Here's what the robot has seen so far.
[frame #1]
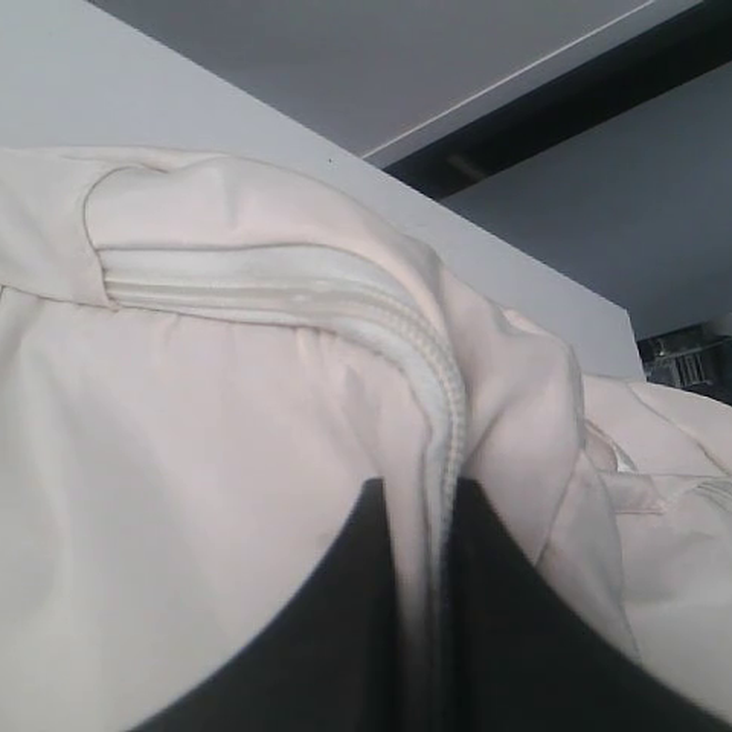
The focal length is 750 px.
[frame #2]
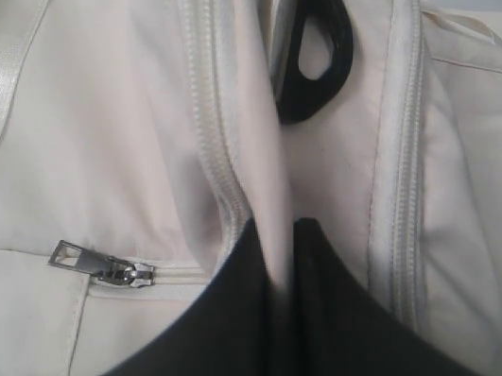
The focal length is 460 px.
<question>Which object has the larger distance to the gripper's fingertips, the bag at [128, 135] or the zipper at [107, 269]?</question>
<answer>the bag</answer>
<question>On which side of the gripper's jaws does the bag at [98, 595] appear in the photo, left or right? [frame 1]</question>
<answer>left</answer>
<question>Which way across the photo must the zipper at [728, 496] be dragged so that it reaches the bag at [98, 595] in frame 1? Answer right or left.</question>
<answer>left</answer>
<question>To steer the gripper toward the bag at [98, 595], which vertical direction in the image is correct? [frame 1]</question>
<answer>down</answer>
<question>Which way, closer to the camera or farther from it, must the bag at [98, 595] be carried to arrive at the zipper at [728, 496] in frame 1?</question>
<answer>farther</answer>
